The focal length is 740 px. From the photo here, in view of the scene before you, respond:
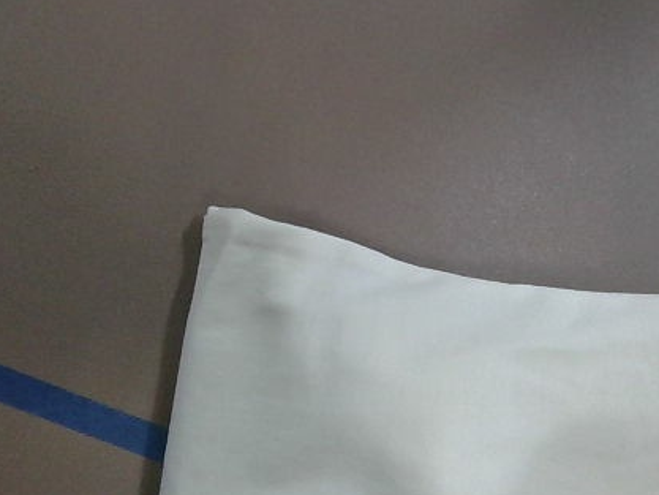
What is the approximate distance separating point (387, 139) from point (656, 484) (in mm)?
161

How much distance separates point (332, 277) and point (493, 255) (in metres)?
0.066

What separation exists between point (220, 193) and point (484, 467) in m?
0.129

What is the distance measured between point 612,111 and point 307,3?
0.448ft

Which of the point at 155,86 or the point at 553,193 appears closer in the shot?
the point at 155,86

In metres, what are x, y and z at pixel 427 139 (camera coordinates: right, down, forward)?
(0.038, -0.041, 0.282)

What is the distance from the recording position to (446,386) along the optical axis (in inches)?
9.84

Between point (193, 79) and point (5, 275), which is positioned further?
point (193, 79)

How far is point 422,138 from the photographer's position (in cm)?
28.1

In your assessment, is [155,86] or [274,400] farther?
[155,86]

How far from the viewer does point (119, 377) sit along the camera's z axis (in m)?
0.231

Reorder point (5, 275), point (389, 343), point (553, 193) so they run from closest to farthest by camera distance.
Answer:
point (5, 275) → point (389, 343) → point (553, 193)

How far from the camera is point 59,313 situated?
0.756 feet

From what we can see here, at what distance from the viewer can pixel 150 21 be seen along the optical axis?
10.31 inches

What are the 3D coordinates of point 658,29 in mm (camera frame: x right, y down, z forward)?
(148, -98, 328)

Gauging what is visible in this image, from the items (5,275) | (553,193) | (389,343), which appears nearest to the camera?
(5,275)

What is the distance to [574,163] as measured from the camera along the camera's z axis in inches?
11.74

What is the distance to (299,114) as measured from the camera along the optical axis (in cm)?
26.9

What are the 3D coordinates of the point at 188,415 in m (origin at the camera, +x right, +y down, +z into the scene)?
(-0.044, 0.052, 0.231)

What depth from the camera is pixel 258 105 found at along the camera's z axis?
10.47 inches

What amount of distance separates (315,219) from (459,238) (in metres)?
0.056

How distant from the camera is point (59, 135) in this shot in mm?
244
